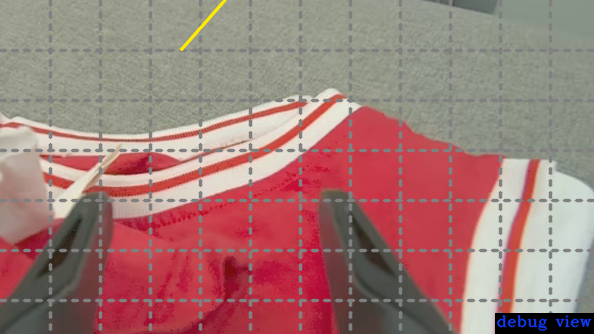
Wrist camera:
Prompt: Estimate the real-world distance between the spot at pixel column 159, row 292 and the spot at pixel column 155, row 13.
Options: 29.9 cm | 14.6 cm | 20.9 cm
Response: 20.9 cm

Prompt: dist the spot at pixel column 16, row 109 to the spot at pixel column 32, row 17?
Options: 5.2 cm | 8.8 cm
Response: 8.8 cm

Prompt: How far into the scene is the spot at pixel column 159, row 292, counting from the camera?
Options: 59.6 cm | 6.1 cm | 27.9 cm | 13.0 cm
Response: 13.0 cm

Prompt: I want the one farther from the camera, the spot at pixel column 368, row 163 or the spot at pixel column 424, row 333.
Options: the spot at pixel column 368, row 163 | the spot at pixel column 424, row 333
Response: the spot at pixel column 368, row 163

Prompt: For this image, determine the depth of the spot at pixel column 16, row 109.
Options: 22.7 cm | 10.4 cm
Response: 22.7 cm

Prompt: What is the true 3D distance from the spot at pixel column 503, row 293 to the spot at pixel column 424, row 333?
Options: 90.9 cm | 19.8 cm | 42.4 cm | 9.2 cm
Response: 9.2 cm

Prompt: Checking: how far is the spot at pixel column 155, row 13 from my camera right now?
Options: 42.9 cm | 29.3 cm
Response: 29.3 cm

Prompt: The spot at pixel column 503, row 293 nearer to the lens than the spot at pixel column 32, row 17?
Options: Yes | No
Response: Yes

